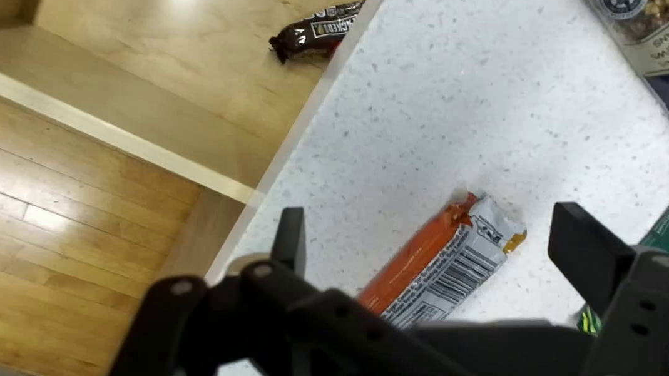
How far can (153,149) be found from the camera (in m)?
0.280

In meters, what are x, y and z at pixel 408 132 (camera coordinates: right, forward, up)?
(0.036, 0.220, 0.027)

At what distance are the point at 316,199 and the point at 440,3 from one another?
0.357ft

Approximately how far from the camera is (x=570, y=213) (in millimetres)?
146

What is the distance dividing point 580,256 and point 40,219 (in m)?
1.331

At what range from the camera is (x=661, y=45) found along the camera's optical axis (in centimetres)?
19.2

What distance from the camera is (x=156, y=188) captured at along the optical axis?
1.158 metres

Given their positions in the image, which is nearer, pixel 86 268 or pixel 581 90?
pixel 581 90

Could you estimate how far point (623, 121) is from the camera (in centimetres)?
22.8

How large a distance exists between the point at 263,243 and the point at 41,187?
3.713 ft

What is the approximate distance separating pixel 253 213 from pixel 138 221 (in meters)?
1.072

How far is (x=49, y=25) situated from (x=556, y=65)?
1.092ft

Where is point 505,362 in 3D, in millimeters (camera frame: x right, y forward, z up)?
(32, 85, -32)

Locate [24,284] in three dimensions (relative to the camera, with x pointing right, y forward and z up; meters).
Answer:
(-0.841, 1.265, -0.262)

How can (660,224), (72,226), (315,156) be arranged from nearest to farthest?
(315,156) → (660,224) → (72,226)

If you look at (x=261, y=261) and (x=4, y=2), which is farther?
(x=4, y=2)

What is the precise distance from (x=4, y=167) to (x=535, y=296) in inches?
48.89

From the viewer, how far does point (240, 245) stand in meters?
0.242

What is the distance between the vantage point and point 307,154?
0.221 m

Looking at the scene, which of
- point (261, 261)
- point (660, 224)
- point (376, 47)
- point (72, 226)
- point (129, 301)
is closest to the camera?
point (261, 261)

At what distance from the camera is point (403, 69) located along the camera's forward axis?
205 millimetres

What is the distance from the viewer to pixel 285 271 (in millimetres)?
113

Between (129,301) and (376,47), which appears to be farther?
(129,301)
